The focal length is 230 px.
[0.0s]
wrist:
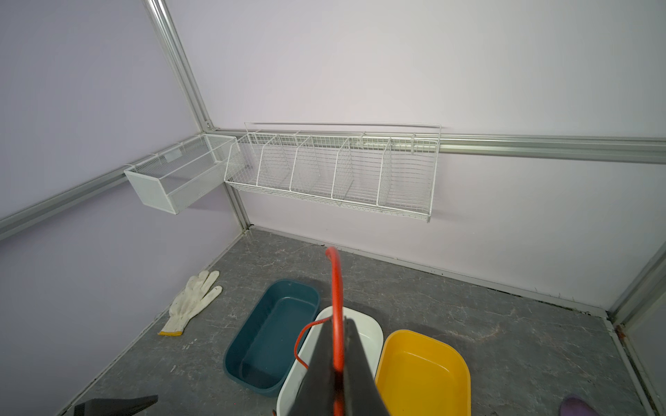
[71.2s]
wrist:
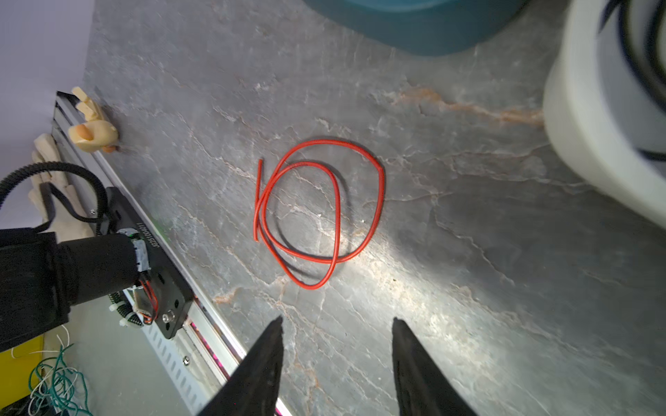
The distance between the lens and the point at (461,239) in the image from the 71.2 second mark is 0.131 m.
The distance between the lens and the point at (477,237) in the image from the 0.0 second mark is 0.632 m.
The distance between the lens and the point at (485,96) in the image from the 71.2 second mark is 0.122 m.
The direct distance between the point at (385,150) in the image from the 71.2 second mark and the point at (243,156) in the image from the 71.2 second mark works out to 0.126 m.
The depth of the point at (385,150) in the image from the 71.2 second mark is 0.147 m.
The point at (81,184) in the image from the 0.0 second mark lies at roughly 0.545 m from the camera.
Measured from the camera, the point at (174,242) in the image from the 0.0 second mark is 0.770 m away.
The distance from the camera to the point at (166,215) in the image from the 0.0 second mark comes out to 0.740 m.
